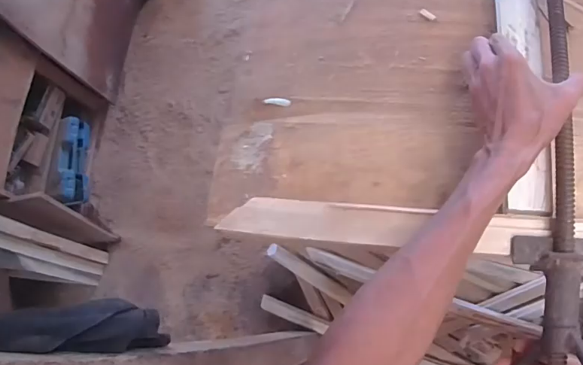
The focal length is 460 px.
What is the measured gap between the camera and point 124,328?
503mm

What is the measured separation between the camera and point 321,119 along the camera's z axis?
0.524 metres

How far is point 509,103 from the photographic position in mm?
374

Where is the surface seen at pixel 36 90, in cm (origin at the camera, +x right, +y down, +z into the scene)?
(-108.6, -36.6, 169.2)

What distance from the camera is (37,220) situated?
1.531 metres

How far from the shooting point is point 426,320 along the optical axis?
1.058 feet

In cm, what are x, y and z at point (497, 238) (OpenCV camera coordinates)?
(18.3, 5.1, 38.2)

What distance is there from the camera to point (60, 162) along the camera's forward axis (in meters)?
1.823

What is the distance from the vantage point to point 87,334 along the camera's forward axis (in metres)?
0.452

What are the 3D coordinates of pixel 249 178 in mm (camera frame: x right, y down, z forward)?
(-48, -5, 534)

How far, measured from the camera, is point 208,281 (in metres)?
1.707

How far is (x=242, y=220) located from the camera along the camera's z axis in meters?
0.466
